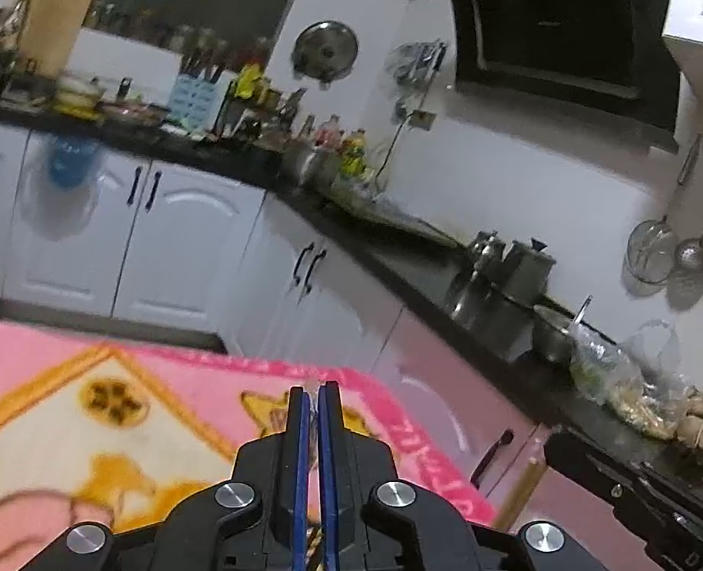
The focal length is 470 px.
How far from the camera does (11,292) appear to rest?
1293 mm

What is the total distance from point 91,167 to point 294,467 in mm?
1445

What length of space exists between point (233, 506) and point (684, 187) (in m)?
1.290

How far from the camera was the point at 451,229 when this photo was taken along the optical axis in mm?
1632

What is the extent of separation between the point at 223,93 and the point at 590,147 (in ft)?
4.785

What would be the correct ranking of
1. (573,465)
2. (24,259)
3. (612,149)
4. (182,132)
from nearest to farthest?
1. (573,465)
2. (612,149)
3. (24,259)
4. (182,132)

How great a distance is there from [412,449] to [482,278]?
0.706 metres

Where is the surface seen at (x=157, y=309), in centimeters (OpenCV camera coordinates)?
(-69.0, 8.6, 159.4)

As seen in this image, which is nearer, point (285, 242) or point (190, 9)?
point (285, 242)

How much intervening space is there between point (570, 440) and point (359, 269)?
934 mm

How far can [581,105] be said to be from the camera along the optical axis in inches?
46.00

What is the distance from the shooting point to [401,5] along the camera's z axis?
2038 millimetres

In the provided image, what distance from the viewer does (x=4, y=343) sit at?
494 mm

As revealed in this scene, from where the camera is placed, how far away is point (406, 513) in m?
0.074

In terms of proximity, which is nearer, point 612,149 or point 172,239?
point 612,149

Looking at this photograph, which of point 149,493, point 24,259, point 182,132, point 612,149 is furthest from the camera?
point 182,132

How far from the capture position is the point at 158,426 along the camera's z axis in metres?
0.512

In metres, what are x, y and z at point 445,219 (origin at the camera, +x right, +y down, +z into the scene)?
(0.339, -0.237, 1.670)

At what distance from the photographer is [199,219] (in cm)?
150.7

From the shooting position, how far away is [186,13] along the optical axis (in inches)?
67.33

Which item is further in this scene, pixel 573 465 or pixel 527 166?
pixel 527 166

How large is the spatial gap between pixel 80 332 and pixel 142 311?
24.1cm

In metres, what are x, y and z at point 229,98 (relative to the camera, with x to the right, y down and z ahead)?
(-0.506, -0.798, 1.854)
